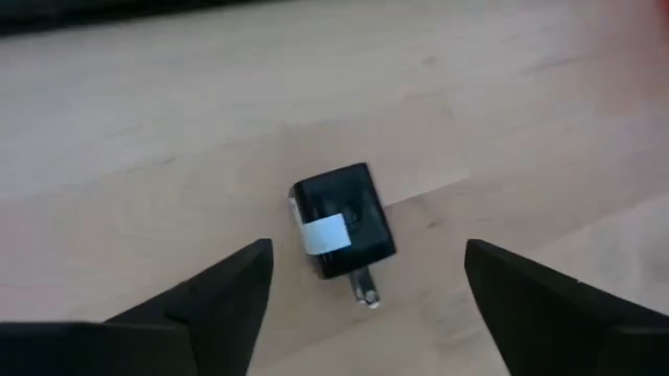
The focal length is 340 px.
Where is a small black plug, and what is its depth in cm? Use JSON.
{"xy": [343, 221], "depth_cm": 12.5}
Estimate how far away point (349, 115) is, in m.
0.166
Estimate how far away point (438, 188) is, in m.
0.173
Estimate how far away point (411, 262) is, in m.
0.164
